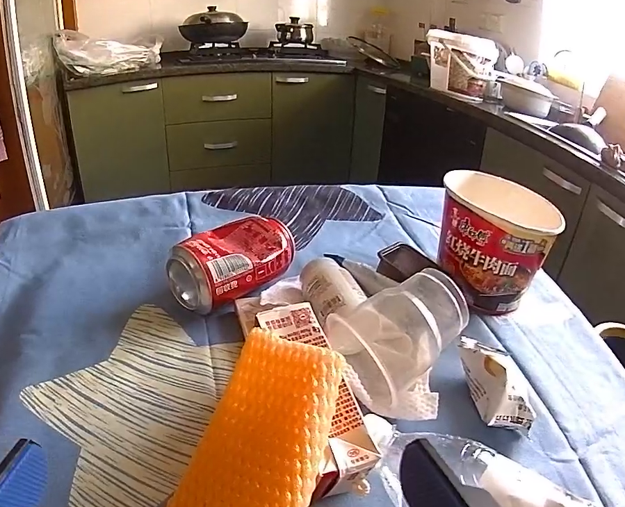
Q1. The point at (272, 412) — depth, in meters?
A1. 0.191m.

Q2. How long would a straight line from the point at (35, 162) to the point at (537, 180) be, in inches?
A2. 55.3in.

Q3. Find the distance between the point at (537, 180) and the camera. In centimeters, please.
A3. 101.6cm.

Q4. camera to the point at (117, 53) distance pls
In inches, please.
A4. 59.5in.

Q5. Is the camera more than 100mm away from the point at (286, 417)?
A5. Yep.

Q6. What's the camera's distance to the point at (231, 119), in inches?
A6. 70.3in.

